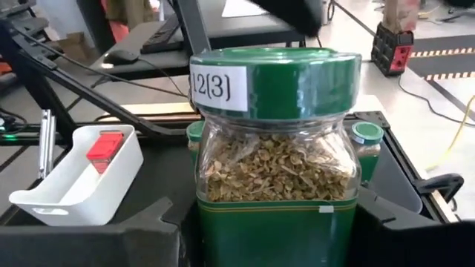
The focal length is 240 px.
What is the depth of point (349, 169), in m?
0.067
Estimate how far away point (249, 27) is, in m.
0.708
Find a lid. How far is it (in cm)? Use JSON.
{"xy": [368, 133], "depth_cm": 36.8}
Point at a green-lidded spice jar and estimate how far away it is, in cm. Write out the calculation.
Pixel: (279, 171)
Opposite edges: (199, 157), (356, 157)
Size in pixels = 356 - 199 = 157 px
Real size ≈ 4.7 cm
Depth = focal length * real size / size in pixels = 240 * 4.7 / 157 = 7.2 cm
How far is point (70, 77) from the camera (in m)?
0.493
